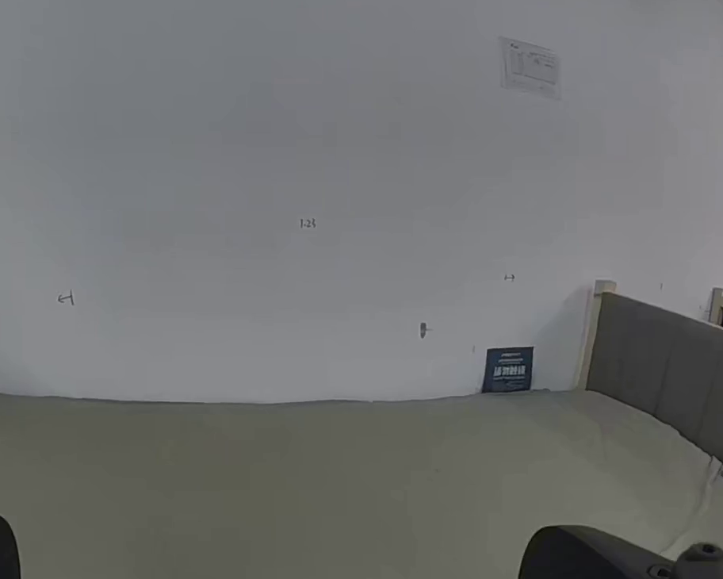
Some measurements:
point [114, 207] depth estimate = 101cm.
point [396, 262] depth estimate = 123cm.
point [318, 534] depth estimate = 64cm.
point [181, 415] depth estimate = 101cm.
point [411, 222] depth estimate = 122cm.
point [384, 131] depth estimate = 116cm.
